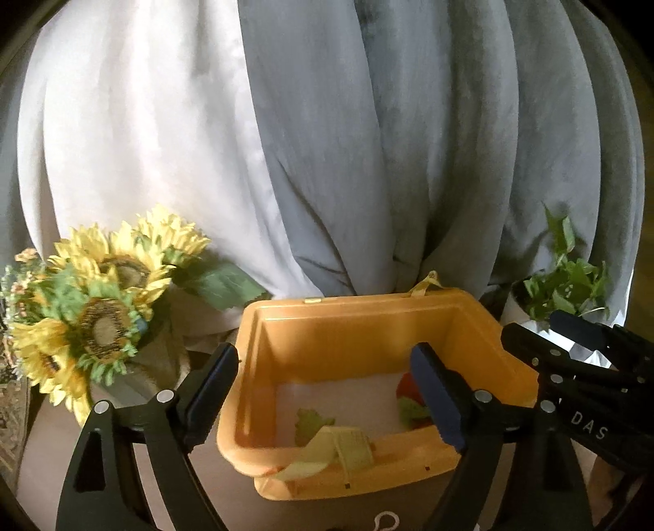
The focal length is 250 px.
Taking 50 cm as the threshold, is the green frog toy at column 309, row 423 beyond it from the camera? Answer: no
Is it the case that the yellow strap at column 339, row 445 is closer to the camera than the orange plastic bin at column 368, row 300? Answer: yes
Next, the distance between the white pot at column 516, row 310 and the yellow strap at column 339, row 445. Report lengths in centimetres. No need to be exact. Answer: 28 cm
